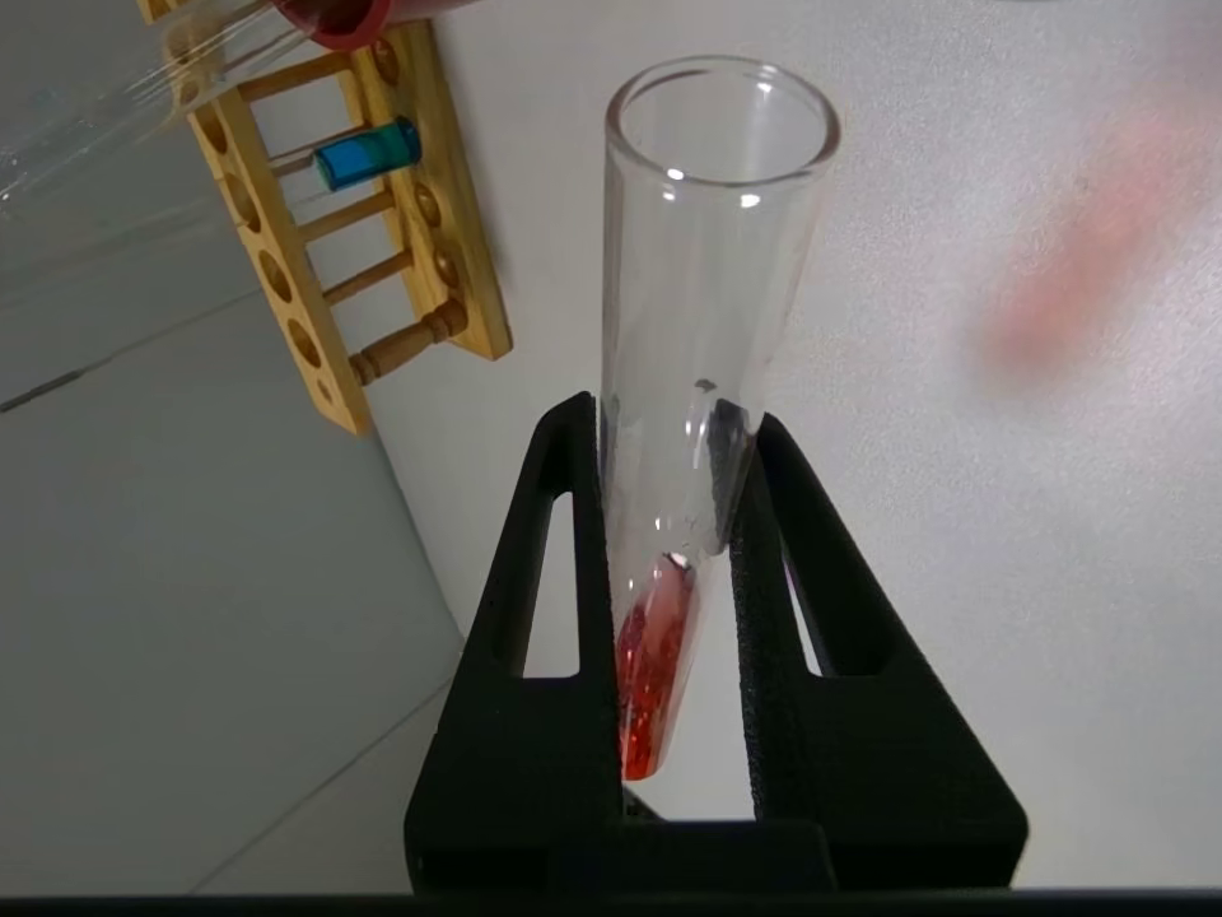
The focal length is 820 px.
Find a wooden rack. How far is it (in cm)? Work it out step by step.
Pixel: (393, 84)
Opposite edges: (305, 61), (419, 353)
Size in the image = √((419 - 305)² + (353 - 61)²) = 313 px
True size ≈ 12.6 cm
Depth = focal length × true size / size in the image = 820 × 12.6 / 313 = 33.0 cm
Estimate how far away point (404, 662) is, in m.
0.736
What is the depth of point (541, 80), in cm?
28.2
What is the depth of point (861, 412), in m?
0.252
